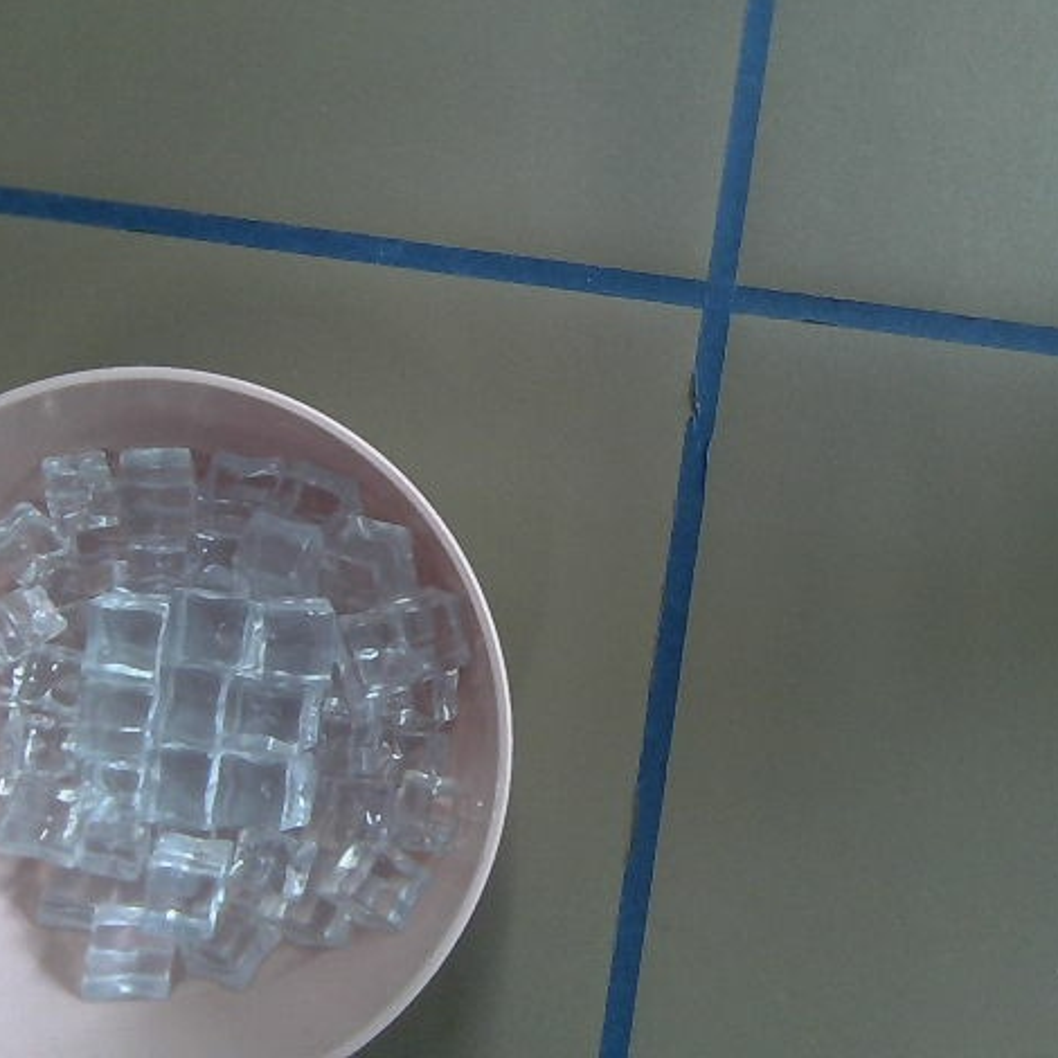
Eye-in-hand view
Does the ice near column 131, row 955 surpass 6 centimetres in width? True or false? False.
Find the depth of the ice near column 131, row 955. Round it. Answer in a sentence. Along the camera's viewing axis, the ice near column 131, row 955 is 32 centimetres out.
